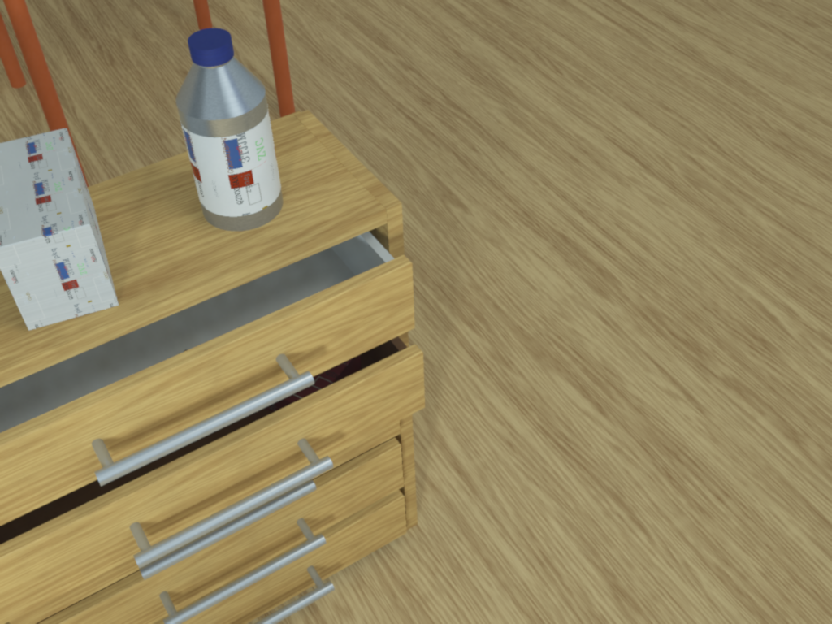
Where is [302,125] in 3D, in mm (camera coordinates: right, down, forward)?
(-100, -165, 836)

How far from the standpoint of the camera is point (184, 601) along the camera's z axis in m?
0.907

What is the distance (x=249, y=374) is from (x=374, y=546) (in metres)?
0.408

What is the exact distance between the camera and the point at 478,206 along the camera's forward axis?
4.901 feet

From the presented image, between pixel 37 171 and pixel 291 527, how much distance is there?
0.432m

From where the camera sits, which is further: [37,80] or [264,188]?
[37,80]

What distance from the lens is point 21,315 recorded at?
0.678 m

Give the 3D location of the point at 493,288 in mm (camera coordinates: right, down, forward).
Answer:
(112, -33, 1362)

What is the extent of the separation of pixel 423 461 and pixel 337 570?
18.4 centimetres

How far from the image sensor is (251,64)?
1.814 metres

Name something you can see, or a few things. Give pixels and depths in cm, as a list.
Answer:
- box [50, 232]: 62.2 cm

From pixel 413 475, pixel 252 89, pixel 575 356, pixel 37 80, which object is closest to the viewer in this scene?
pixel 252 89

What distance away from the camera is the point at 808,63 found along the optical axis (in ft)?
5.777

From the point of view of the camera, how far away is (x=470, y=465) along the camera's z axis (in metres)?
1.147

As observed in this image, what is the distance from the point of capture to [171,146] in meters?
1.632

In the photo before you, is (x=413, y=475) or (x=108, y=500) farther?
(x=413, y=475)

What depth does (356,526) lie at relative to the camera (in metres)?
0.997

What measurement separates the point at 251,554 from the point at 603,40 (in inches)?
51.47
